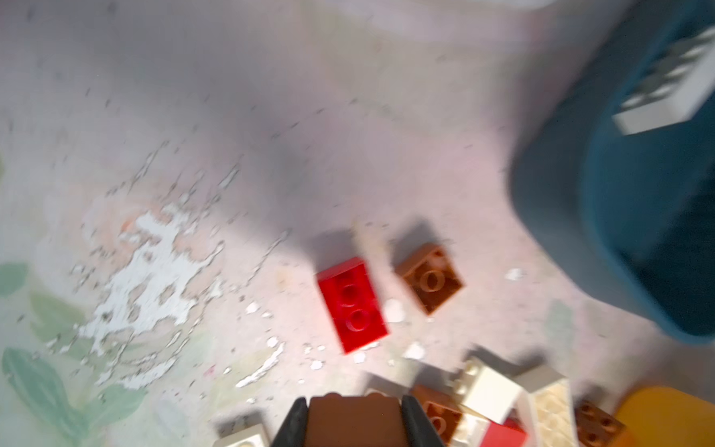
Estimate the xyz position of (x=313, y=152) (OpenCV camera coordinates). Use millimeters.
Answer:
(-28, -40, 172)

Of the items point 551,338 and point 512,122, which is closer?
point 512,122

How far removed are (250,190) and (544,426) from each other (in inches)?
10.58

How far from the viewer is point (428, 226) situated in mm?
191

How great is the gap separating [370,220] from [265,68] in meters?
0.105

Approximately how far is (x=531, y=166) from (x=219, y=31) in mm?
201

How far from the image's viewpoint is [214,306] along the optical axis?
0.165 m

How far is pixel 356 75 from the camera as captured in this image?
175 millimetres

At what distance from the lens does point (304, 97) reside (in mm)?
170

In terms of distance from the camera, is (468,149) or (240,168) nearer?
(240,168)

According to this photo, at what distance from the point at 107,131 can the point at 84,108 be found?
0.014 metres

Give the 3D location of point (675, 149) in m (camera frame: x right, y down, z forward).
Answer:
(0.253, -0.055, 0.224)

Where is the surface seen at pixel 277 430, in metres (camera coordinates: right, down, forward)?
(-0.056, 0.135, 0.176)

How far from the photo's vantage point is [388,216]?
18.5cm

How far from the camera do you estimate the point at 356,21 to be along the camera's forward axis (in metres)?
0.174

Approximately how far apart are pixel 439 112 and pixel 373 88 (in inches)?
1.84

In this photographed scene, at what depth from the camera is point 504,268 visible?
0.676ft

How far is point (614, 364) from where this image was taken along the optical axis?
236 millimetres

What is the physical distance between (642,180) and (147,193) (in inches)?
13.87

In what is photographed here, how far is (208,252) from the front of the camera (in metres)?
0.163

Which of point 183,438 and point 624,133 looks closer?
point 183,438
